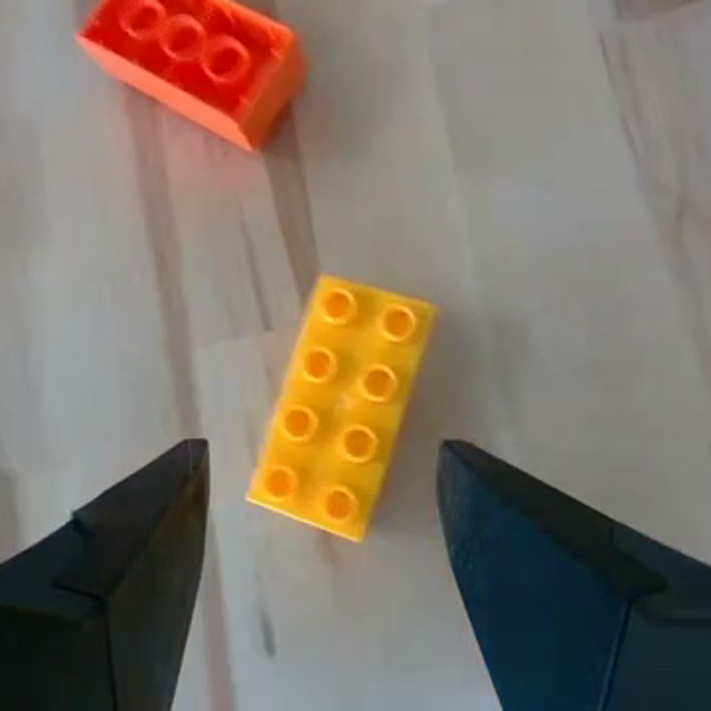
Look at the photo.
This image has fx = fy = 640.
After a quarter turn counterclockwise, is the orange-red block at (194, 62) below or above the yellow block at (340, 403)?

below

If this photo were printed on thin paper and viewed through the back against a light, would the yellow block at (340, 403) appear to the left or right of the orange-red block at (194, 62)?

left

